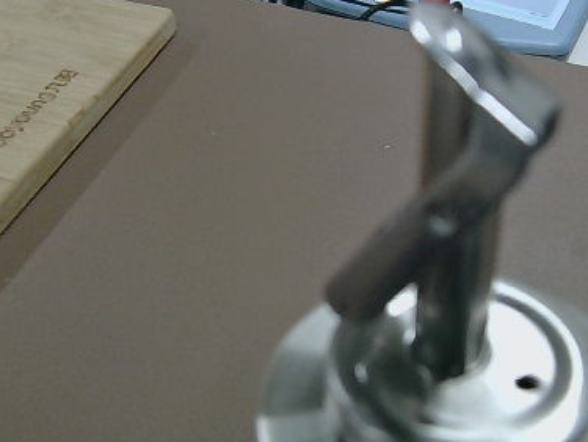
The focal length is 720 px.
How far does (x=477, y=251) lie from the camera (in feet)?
0.463

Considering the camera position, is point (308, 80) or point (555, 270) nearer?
point (555, 270)

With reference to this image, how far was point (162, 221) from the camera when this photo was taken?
35.6cm

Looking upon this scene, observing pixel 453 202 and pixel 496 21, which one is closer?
pixel 453 202

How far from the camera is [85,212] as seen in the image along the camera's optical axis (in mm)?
360

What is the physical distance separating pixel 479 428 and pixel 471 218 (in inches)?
1.71

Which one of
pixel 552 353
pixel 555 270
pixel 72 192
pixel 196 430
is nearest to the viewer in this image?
pixel 552 353

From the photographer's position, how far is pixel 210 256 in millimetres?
339

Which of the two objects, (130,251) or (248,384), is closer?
(248,384)

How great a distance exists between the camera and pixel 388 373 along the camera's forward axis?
0.513 ft

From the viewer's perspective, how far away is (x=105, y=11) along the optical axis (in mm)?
466

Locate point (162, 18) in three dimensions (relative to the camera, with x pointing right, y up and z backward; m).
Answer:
(-0.081, 0.126, -0.462)

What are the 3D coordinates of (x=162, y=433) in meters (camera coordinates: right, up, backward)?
(-0.049, -0.079, -0.274)

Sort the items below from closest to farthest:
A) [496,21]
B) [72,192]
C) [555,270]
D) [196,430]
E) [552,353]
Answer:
[552,353]
[196,430]
[555,270]
[72,192]
[496,21]

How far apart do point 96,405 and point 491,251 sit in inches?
7.57

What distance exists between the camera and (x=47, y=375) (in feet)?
0.962

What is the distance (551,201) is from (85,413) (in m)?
0.242

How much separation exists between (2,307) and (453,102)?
0.246m

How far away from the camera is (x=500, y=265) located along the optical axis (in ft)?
1.090

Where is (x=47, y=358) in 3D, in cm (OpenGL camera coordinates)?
(-9.8, -5.5, -29.9)

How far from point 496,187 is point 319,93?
31.1 cm

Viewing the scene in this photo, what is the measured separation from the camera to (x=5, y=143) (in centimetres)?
37.1

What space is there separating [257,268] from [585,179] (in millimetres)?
184
